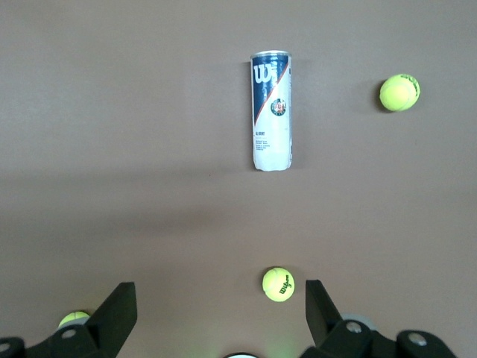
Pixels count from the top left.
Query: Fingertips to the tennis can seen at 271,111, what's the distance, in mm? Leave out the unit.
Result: 396
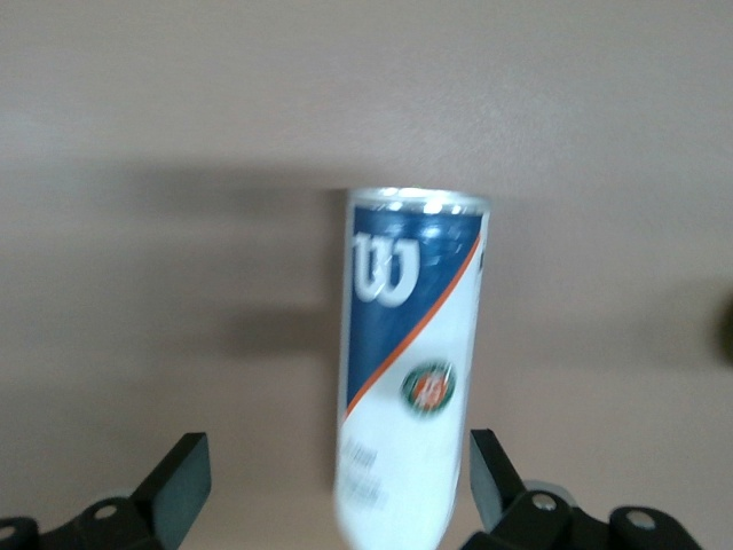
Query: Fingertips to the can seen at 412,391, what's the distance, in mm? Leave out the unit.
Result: 56
